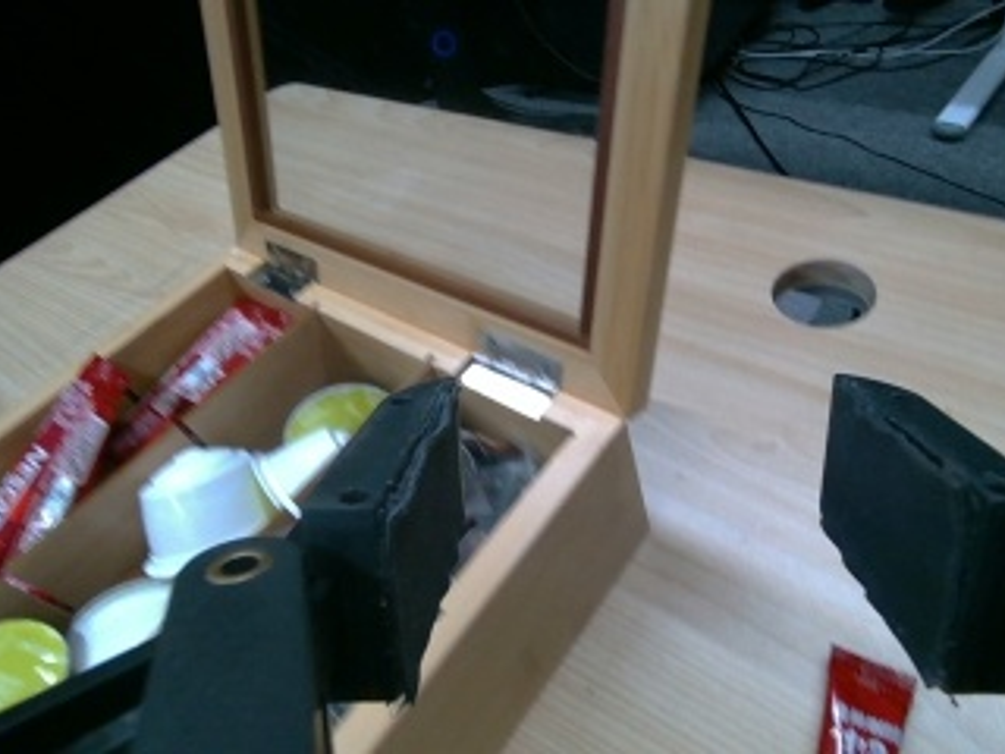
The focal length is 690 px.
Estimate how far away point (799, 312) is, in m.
0.34
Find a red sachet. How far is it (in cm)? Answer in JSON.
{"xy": [865, 708], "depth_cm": 21.1}
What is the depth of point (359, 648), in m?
0.07
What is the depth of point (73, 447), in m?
0.25
